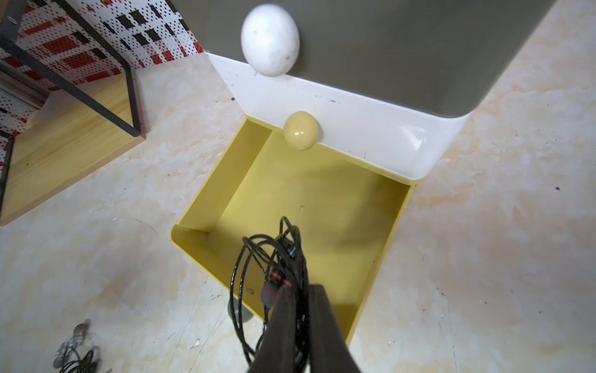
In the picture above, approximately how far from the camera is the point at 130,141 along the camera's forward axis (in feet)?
1.183

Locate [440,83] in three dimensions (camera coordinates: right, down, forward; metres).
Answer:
(0.061, -0.041, 0.091)

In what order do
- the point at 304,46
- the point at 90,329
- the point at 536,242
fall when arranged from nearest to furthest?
the point at 304,46, the point at 536,242, the point at 90,329

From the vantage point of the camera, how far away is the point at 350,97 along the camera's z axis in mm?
125

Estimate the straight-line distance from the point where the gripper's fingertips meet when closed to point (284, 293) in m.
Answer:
0.013

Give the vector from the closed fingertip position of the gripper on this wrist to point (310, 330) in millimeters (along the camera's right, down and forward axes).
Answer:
(3, -7, -28)

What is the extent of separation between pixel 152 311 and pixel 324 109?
11.74 inches

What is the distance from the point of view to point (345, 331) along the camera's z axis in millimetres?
202

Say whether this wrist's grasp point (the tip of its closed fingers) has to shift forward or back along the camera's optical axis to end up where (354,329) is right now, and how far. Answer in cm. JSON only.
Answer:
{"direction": "forward", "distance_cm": 6.3}

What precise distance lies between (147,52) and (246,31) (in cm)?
52.4

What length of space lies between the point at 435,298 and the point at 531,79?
27.3cm

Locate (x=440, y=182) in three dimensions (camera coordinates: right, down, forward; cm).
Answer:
(15.7, 0.0, 23.4)

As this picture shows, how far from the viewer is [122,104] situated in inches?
15.84

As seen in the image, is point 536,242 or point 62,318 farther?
point 62,318

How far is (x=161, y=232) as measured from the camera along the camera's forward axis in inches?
11.54

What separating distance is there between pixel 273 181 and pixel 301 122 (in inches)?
5.06

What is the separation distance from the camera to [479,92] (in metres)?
0.089

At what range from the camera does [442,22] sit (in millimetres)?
73

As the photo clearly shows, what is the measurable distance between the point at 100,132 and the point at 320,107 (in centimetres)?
45.6

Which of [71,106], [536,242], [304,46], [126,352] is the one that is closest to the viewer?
[304,46]

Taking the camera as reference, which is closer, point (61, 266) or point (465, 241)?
point (465, 241)

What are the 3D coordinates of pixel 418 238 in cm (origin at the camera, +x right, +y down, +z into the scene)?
(12.5, 5.4, 21.9)

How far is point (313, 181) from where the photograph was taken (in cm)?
26.2

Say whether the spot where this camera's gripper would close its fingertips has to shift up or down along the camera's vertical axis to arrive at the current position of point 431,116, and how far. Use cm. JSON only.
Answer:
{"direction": "up", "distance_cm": 8.3}

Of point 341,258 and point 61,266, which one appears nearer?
point 341,258

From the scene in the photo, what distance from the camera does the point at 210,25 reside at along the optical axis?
139mm

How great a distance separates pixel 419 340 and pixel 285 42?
0.245 metres
